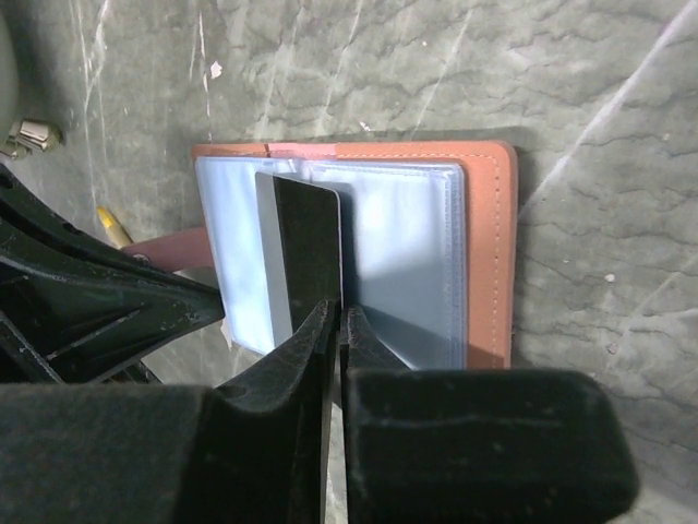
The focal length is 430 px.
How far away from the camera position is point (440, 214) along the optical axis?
0.378 feet

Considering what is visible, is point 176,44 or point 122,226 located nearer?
point 176,44

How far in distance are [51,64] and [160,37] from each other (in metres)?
0.177

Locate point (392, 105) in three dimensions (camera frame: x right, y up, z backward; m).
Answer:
(0.010, 0.045, -0.127)

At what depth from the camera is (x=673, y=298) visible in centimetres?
9.3

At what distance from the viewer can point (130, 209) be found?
0.294 meters

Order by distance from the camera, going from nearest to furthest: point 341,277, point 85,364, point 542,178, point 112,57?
point 542,178 < point 341,277 < point 85,364 < point 112,57

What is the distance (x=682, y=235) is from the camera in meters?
0.089

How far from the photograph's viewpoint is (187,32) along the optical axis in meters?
0.186

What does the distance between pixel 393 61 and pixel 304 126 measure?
4.4 cm

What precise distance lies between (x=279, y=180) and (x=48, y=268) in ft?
0.348

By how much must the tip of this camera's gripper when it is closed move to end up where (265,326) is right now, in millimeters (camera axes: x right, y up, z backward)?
(-39, -14, -46)

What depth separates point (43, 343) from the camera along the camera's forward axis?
7.36 inches

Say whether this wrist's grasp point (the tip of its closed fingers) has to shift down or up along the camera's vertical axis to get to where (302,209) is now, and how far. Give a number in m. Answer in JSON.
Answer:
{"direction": "up", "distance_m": 0.034}

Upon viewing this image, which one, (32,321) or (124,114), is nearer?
(32,321)

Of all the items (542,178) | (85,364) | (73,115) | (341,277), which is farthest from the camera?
(73,115)

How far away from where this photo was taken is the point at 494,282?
0.113 meters

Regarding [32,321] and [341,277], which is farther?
[32,321]

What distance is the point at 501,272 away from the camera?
0.111 meters

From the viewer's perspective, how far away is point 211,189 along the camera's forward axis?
7.48 inches

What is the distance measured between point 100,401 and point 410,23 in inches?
4.58

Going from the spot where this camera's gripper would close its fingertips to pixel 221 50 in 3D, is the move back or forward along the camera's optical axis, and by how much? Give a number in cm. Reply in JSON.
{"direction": "forward", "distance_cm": 2.4}

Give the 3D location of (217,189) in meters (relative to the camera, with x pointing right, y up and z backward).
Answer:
(-0.061, 0.030, -0.187)

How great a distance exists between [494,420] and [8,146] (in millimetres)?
493

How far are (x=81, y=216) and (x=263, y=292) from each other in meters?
0.286

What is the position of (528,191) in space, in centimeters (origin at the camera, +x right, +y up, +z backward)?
(4.3, 1.7, -10.7)

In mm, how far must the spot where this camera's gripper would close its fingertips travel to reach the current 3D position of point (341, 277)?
11
